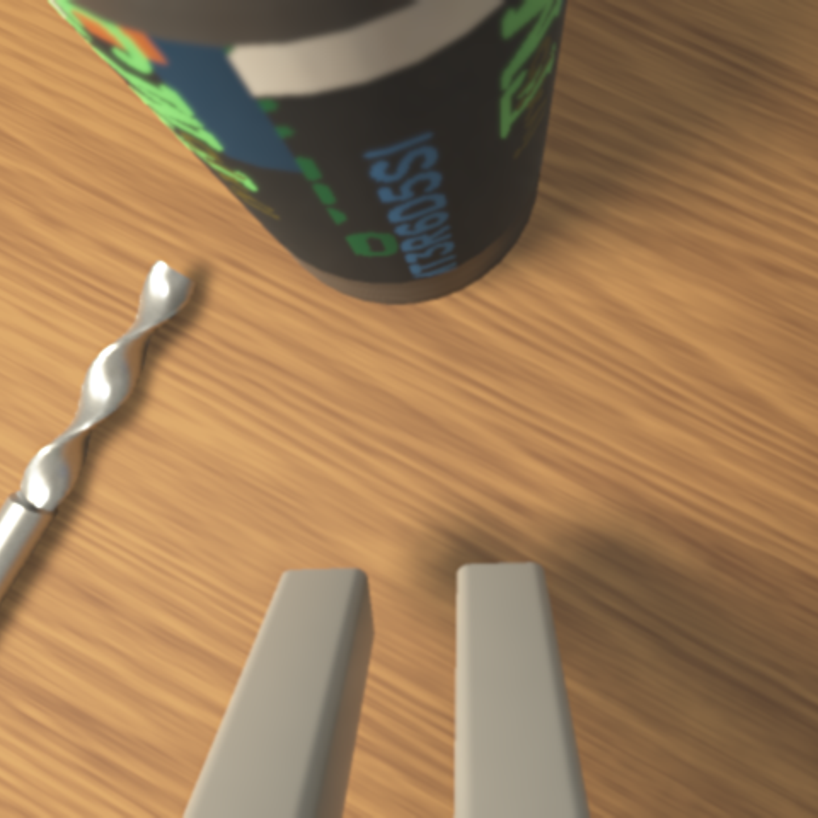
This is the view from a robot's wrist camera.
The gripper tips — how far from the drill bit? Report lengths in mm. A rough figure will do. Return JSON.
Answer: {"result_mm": 81}
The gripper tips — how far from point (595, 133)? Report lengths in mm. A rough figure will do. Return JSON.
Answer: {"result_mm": 101}
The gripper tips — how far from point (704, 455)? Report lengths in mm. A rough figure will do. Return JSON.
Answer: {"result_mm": 64}
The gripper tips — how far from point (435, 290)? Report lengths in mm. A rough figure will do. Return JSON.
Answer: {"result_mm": 59}
